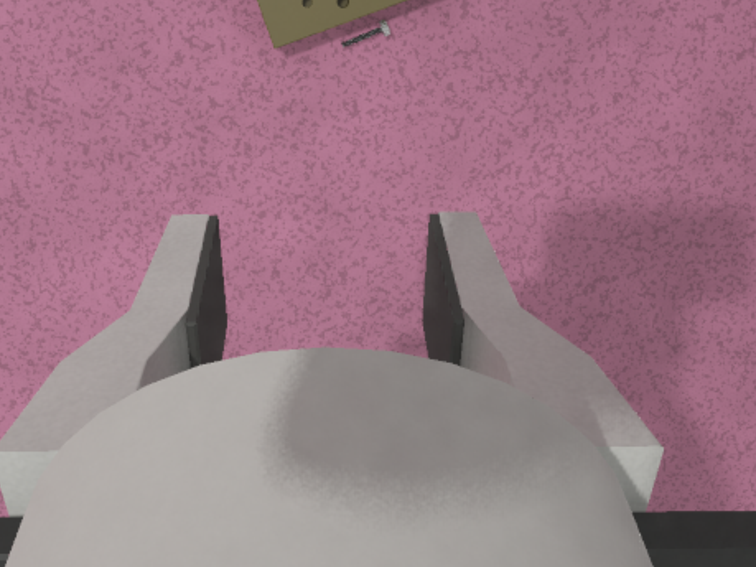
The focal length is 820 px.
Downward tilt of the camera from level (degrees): 68°
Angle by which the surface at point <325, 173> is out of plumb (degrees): 90°
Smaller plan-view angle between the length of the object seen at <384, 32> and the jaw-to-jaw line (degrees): 21°
